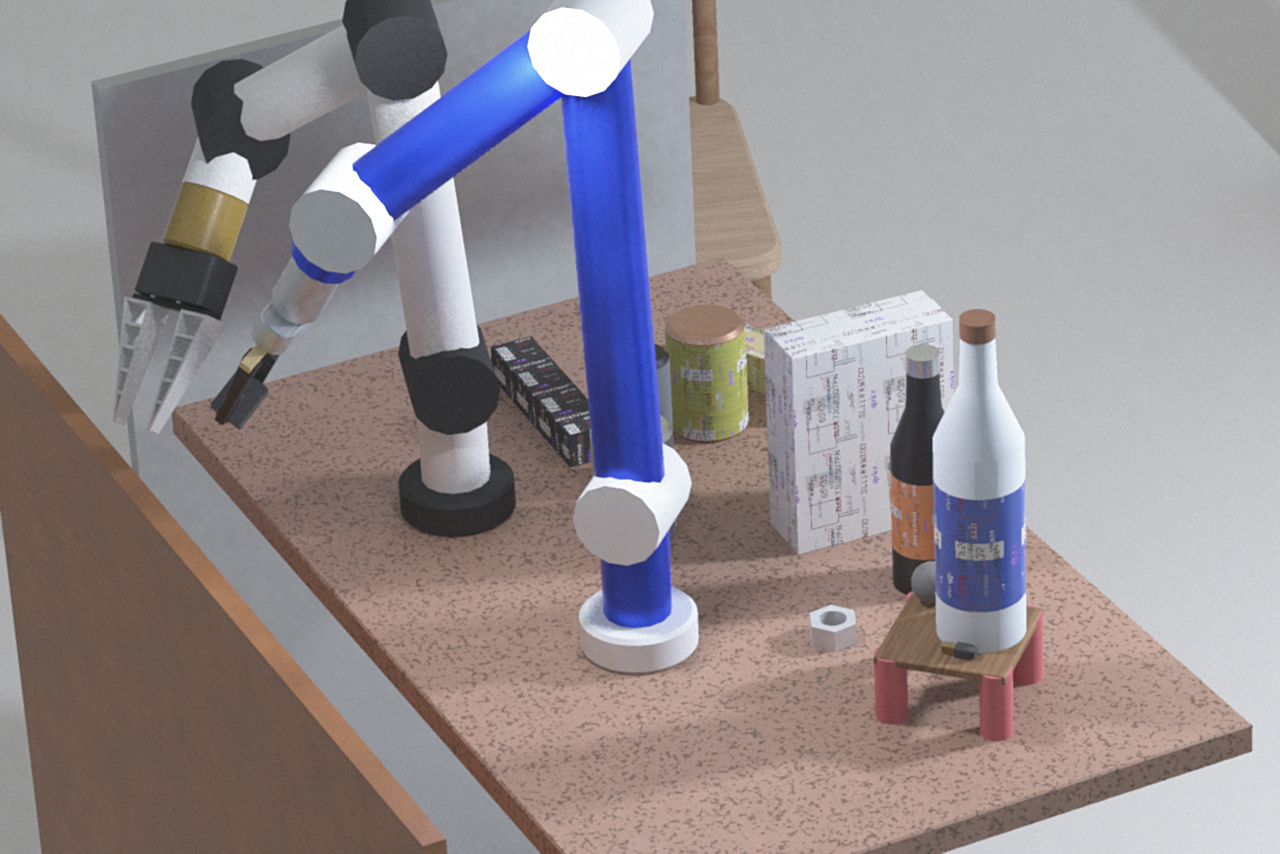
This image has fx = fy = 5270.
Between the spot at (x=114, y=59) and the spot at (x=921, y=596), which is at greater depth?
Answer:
the spot at (x=114, y=59)
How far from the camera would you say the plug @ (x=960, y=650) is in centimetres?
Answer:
442 centimetres
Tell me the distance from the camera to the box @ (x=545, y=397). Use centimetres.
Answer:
490 centimetres
